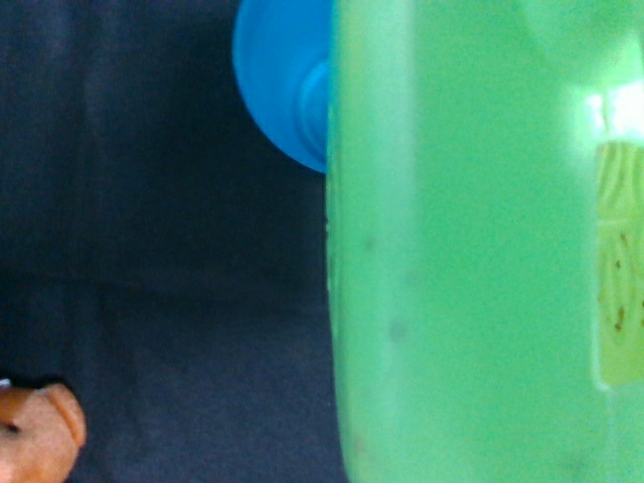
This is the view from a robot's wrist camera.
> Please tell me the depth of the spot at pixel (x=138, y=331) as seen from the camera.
26 cm
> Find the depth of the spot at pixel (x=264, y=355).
26 cm
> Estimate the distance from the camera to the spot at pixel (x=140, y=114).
26 cm
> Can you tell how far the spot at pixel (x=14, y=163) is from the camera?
27 cm
